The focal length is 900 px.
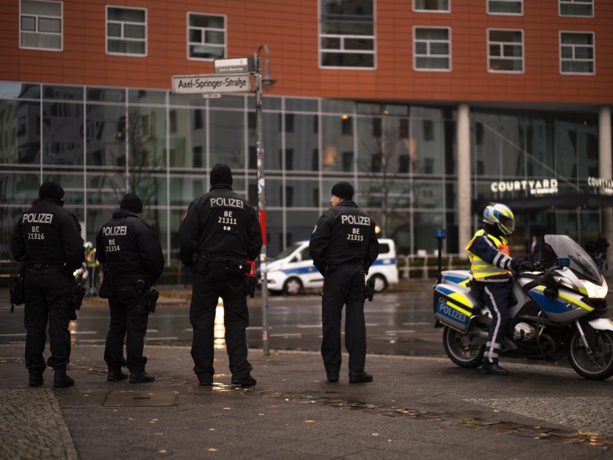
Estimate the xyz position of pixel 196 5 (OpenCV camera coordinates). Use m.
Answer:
(-4.69, -9.58, 38.52)

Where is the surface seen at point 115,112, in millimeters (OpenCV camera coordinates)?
(-7908, -4871, 37410)

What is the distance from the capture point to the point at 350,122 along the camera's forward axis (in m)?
41.3

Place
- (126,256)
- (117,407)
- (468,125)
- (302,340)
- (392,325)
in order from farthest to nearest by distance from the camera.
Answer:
(468,125) > (392,325) > (302,340) > (126,256) > (117,407)

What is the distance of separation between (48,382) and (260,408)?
251cm

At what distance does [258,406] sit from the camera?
7.28m

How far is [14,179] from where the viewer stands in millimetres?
36085

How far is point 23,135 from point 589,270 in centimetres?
3076

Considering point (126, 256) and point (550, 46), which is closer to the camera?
point (126, 256)

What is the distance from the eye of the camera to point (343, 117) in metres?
41.2

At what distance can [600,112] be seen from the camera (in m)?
45.4

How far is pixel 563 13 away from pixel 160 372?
3835cm

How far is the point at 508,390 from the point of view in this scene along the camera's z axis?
8428 mm

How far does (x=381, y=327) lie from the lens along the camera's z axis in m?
16.9

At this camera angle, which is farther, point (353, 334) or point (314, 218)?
point (314, 218)

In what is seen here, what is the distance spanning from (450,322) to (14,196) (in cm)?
2907

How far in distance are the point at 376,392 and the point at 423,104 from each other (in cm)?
3576

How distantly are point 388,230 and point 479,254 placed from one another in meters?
31.8

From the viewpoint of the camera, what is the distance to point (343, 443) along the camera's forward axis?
5.93 metres

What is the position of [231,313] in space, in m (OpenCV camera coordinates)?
(-0.71, 0.79, 8.58)

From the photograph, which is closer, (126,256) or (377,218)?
(126,256)

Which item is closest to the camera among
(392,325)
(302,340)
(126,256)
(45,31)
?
(126,256)

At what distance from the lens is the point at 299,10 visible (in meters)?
40.1
